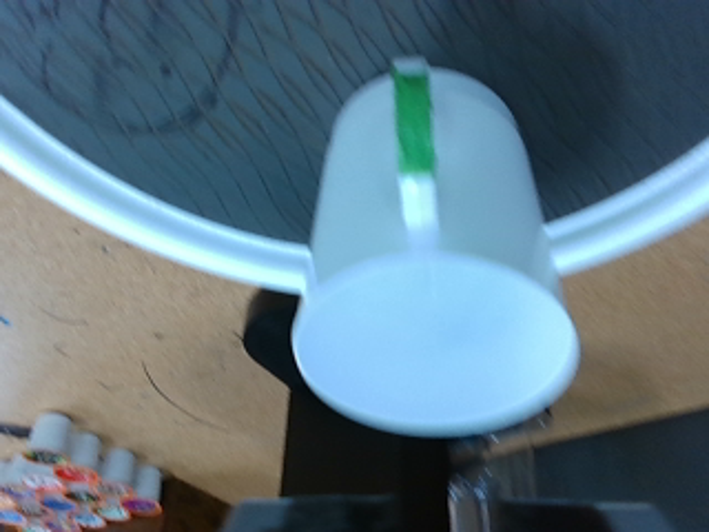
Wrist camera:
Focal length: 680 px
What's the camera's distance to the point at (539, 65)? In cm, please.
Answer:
21 cm
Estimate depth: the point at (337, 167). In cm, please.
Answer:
20 cm
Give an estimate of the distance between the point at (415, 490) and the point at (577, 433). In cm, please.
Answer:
30 cm
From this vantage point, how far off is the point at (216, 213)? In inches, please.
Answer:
10 in
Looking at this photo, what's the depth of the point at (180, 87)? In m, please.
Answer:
0.22 m
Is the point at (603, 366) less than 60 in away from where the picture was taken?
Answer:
yep
